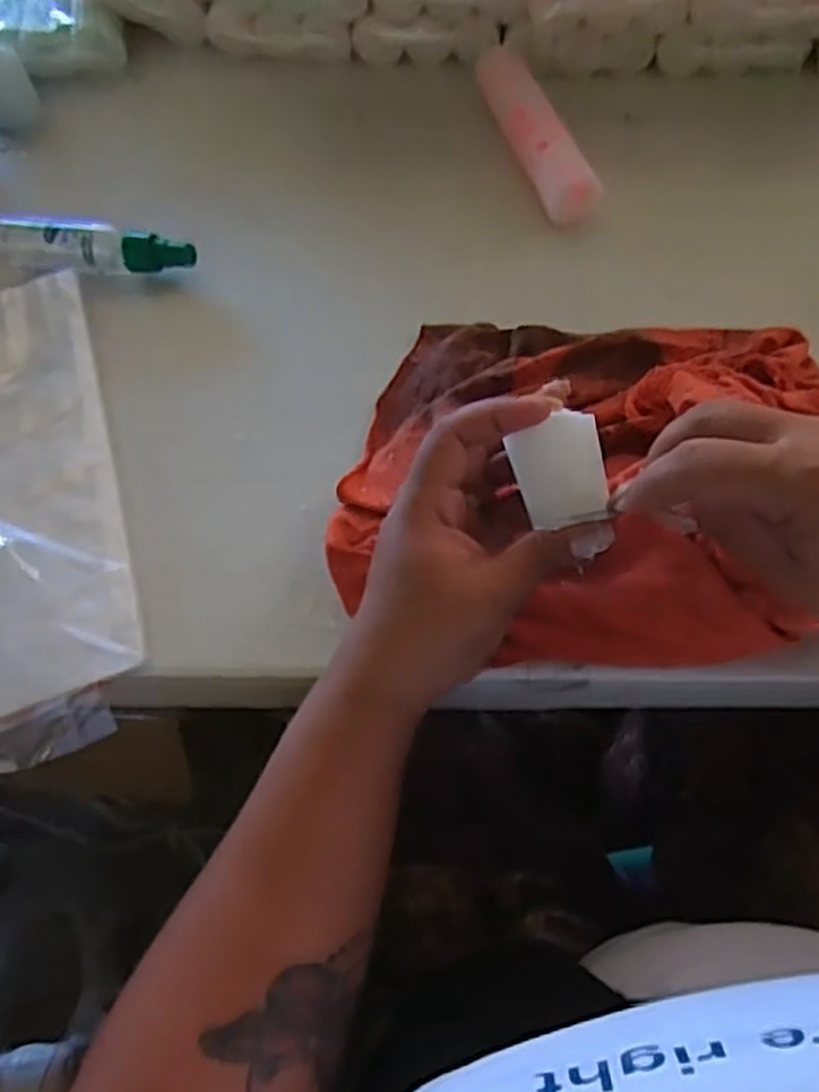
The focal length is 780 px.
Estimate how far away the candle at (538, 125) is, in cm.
48.9
